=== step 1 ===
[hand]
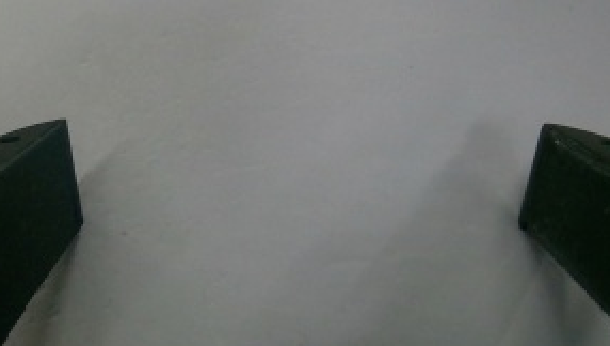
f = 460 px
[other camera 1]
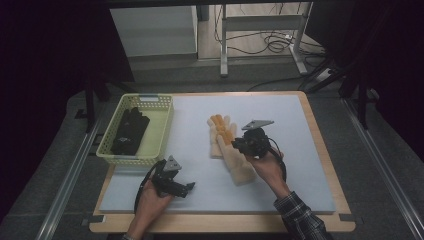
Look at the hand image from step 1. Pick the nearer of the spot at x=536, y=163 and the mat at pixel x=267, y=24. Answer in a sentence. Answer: Pretty sure it's the spot at x=536, y=163.
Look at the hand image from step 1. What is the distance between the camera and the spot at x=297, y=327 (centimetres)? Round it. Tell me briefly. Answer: Around 9 centimeters.
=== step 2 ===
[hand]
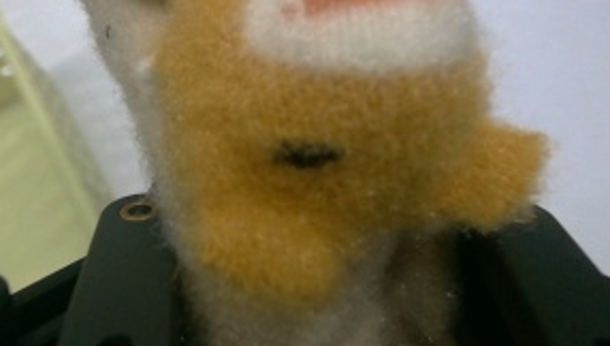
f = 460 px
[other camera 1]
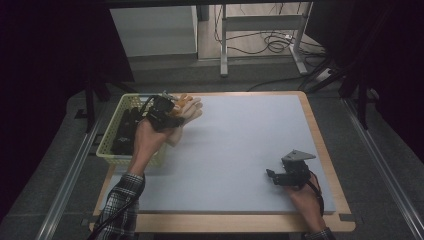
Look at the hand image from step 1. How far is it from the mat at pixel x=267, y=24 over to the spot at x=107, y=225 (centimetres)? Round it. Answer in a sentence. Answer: My estimate is 6 centimeters.
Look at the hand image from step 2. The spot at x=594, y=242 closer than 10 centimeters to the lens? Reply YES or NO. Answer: NO
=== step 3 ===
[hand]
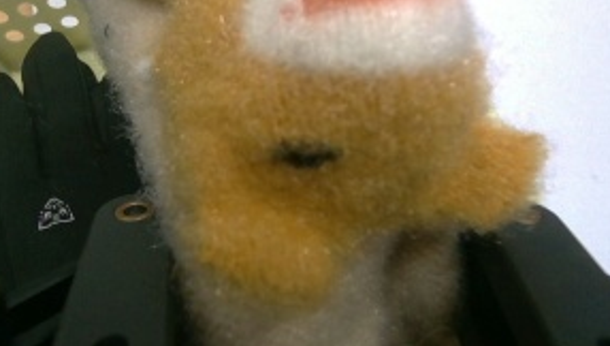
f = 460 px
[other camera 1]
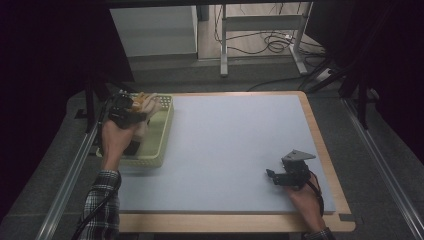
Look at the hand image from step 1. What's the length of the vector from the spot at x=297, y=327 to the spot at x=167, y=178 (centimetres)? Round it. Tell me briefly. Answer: Estimated: 4 centimeters.
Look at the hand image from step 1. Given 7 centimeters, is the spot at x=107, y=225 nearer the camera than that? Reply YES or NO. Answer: NO
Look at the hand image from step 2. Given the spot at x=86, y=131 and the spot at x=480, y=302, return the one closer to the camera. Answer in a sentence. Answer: The spot at x=480, y=302 is closer.
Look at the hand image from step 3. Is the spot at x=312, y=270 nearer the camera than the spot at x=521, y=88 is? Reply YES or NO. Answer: YES
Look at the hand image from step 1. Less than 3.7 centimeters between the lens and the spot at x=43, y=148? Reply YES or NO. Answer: NO
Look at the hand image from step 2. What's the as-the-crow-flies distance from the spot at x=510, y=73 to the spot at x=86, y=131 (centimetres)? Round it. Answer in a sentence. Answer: I get 24 centimeters.
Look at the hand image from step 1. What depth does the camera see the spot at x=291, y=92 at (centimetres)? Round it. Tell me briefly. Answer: Around 11 centimeters.
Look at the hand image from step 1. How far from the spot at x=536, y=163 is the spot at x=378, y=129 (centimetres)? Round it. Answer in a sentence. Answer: It's about 3 centimeters.
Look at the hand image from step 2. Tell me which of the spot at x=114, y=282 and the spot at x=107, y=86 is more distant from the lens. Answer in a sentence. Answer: The spot at x=107, y=86 is the farther one.
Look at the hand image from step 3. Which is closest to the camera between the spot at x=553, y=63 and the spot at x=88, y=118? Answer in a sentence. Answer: The spot at x=88, y=118 is closer.
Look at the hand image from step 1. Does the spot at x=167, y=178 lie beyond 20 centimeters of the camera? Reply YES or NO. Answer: NO
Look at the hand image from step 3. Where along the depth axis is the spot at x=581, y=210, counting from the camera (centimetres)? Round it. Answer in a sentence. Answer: I'd estimate 24 centimeters.
